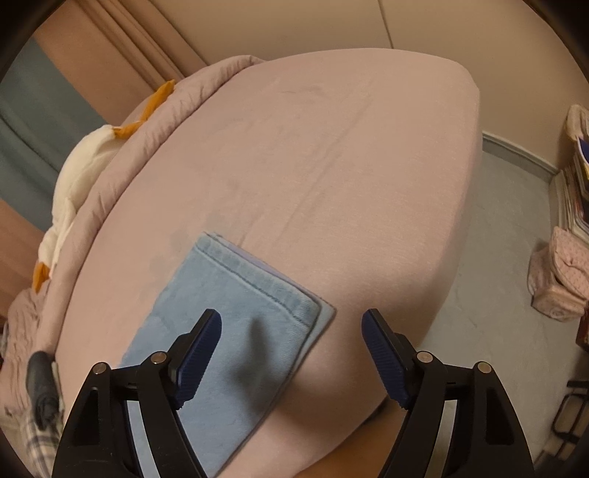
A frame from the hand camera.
Any idea how far the point at (354, 369) is from the hems at (257, 283)?
=> about 0.088 m
In three-dimensional space, how far apart are the point at (336, 153) and the point at (298, 211)?
=> about 0.071 m
What is the distance between the camera and the hems at (257, 283)?
=> about 0.160 m
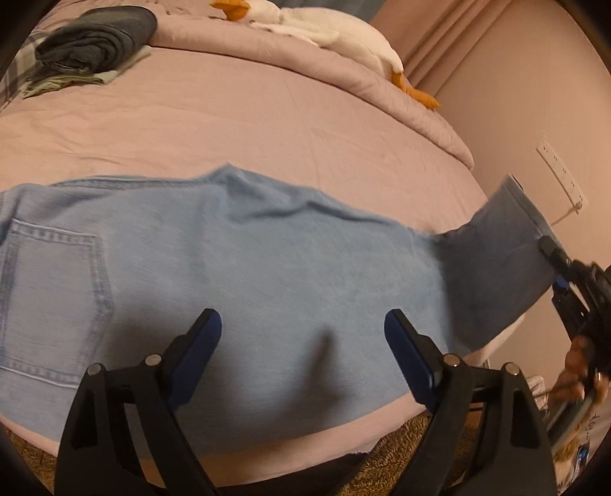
Any idea how far the pink quilted duvet at (382, 88) is from the dusty-pink fitted sheet at (267, 126)?
=> about 0.484 m
In three-dimensional space, how far apart are the pants at (237, 282) and the bed at (229, 126)?
=> about 0.199 m
What is the distance between the camera and the pants at (237, 282)?
=> about 0.154 m
